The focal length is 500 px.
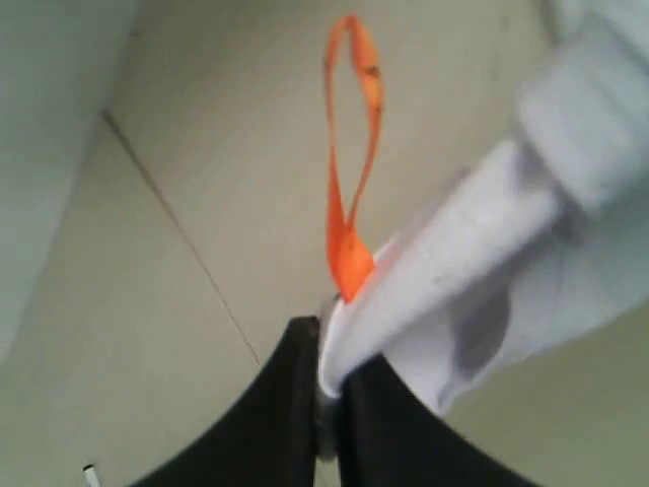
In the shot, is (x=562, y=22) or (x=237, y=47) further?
(x=237, y=47)

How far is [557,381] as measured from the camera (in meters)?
0.307

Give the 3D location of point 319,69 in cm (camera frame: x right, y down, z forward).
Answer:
(-0.3, -12.7, 42.1)

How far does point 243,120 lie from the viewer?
491mm

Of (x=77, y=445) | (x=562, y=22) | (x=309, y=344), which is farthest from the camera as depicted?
(x=77, y=445)

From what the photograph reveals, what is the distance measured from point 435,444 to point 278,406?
0.96 inches

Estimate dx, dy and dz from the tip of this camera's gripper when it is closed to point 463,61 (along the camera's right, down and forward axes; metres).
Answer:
(0.092, -0.137, 0.214)

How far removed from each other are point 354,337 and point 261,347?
16.01 inches

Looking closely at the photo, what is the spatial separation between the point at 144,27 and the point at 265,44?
0.680 feet

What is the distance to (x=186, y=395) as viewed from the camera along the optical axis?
0.579m

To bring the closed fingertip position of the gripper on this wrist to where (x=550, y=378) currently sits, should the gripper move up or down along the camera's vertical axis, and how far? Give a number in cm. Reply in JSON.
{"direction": "down", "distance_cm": 6.5}

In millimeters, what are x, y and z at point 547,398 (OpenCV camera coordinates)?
(139, 110, 312)

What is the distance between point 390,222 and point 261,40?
0.219m

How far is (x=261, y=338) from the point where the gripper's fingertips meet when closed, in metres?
0.385

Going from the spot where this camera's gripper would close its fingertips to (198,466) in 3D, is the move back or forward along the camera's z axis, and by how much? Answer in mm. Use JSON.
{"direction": "back", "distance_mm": 58}

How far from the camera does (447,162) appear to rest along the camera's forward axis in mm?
348

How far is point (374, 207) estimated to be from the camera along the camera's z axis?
39.3cm

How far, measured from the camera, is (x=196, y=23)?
1.737 feet

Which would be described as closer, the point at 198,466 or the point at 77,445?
the point at 198,466

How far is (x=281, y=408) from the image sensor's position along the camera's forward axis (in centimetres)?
7.7

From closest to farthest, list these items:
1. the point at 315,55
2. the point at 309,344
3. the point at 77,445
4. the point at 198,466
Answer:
the point at 198,466
the point at 309,344
the point at 315,55
the point at 77,445

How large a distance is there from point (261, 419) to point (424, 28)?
330 millimetres

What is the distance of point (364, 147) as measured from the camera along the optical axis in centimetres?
39.0

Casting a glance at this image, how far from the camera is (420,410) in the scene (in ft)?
0.255

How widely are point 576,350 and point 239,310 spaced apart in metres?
0.316

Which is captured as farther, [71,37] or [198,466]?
[71,37]

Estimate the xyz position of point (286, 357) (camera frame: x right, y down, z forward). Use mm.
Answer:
(-7, 26, 94)
